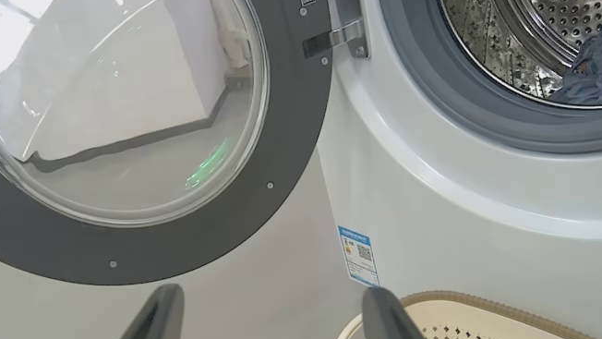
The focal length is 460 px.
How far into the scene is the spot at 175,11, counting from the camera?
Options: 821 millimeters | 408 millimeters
408 millimeters
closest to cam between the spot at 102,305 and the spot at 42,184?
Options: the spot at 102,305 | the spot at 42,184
the spot at 42,184
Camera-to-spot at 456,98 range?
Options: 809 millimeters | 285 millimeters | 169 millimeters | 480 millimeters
480 millimeters
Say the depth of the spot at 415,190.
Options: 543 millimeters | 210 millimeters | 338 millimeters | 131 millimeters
543 millimeters
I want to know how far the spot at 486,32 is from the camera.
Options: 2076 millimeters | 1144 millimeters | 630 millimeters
630 millimeters
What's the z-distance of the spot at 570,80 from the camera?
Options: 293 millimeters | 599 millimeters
599 millimeters
